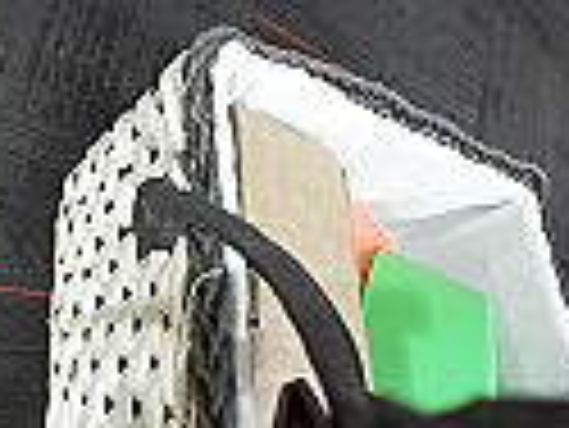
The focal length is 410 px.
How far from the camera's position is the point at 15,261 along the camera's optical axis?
0.405m

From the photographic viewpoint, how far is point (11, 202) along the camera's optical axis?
1.322 feet

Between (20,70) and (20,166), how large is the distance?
0.335 ft

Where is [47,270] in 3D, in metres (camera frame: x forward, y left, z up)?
(0.425, 0.262, -0.063)

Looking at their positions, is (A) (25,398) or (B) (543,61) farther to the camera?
(B) (543,61)

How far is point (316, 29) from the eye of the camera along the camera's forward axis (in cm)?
68.4

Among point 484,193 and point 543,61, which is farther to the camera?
point 543,61

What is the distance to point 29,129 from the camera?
0.415 m

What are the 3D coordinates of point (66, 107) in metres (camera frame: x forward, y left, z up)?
(0.439, 0.246, 0.121)

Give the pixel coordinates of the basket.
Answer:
[120, 321]

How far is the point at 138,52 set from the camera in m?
0.495

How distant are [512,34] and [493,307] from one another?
37.08 inches

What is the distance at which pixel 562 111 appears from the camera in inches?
50.27

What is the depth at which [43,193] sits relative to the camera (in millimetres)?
423

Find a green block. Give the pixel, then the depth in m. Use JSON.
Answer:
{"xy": [425, 330], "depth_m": 0.333}

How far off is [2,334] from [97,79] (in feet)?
0.995

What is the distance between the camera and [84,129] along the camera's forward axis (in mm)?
452

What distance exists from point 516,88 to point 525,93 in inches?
2.02

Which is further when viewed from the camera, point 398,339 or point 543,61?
point 543,61
